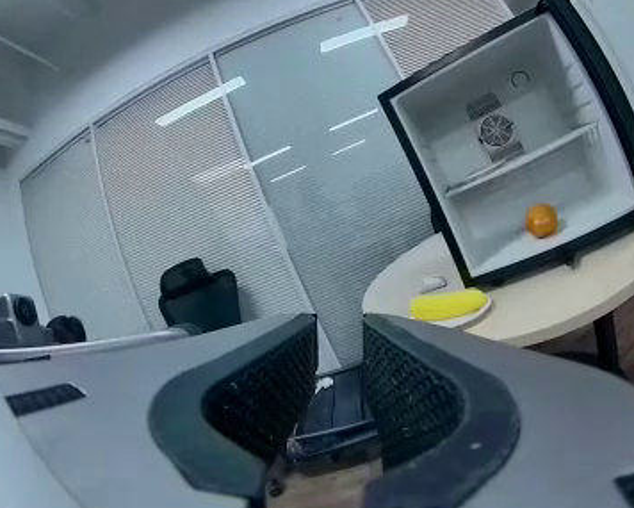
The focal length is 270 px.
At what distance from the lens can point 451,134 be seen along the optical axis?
60.8 cm

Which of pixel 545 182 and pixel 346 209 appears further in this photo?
pixel 346 209

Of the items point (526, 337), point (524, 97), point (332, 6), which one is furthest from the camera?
point (332, 6)

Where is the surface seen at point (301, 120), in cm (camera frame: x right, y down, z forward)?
(-10.2, -80.2, 149.0)

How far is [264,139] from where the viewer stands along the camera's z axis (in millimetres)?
1528

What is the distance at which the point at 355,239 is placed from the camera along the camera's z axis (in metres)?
1.55

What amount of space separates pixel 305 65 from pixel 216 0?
985 millimetres

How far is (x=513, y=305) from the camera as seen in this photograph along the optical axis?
42.6 centimetres

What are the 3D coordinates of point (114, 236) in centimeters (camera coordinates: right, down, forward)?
(-146.2, -6.2, 173.6)

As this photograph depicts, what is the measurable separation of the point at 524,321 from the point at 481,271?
15.5 cm

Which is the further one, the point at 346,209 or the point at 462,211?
the point at 346,209

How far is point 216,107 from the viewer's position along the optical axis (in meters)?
1.53

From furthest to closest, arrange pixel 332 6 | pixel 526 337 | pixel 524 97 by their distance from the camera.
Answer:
pixel 332 6, pixel 524 97, pixel 526 337

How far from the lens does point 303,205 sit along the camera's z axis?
155.6cm

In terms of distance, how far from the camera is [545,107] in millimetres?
457

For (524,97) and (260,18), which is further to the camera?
(260,18)

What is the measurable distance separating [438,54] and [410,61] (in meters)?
0.22

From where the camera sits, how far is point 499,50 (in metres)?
0.37

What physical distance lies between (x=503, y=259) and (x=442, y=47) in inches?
65.89

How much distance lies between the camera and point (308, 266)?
5.264ft

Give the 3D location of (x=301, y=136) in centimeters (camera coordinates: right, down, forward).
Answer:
(-9.9, -69.8, 150.2)

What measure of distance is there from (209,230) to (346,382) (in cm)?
118.8

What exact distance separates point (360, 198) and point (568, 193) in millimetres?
1105
